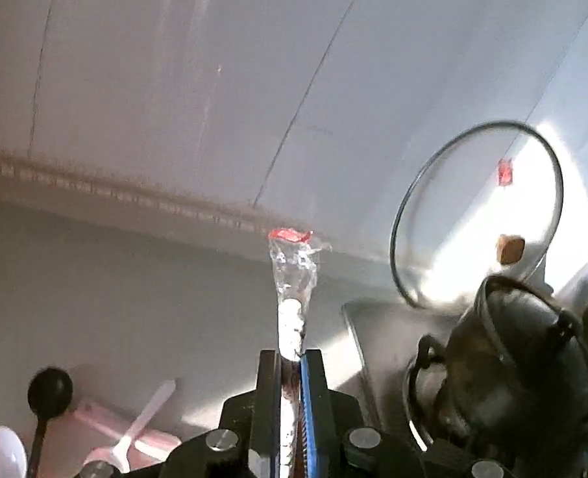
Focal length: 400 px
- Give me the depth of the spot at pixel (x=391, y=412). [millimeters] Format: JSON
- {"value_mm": 410}
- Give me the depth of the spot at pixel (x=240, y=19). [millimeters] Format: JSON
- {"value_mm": 330}
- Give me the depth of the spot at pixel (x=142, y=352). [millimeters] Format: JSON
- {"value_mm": 347}
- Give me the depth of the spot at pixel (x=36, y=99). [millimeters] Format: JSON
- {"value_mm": 332}
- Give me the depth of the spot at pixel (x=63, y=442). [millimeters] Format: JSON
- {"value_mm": 244}
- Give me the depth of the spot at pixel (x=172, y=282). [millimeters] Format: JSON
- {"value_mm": 431}
